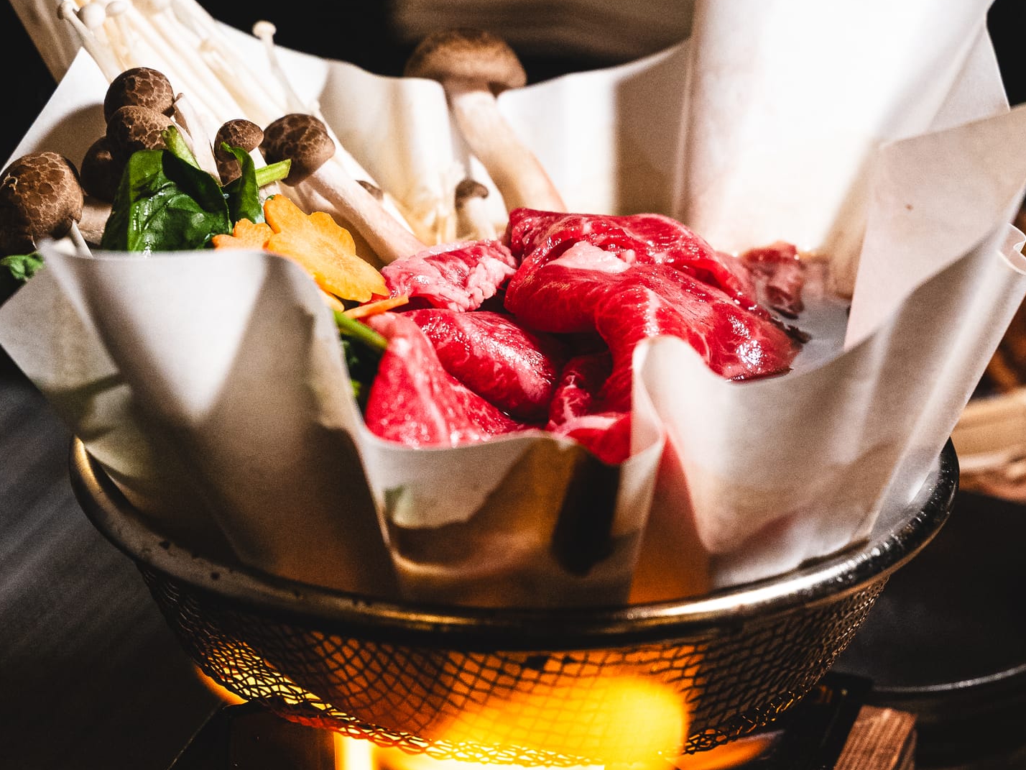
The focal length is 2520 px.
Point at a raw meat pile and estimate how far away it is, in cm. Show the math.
Location: (570, 326)
Opposite edges: (380, 365), (800, 279)
Span in pixels = sqrt((800 - 380)**2 + (365 - 279)**2) = 429 px
Actual span ~ 8.7 cm
Distance from the camera = focal length * actual span / span in pixels = 2520 * 8.7 / 429 = 51.1 cm
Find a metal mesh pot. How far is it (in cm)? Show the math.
Location: (509, 651)
Opposite edges: (179, 637), (840, 644)
Span in pixels = sqrt((840 - 179)**2 + (644 - 637)**2) = 661 px
Actual span ~ 12.6 cm
Distance from the camera = focal length * actual span / span in pixels = 2520 * 12.6 / 661 = 48.0 cm
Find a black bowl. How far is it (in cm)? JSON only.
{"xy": [982, 658], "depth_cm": 66.0}
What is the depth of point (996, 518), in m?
0.691
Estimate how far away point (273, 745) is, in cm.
56.0
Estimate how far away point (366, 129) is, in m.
0.588
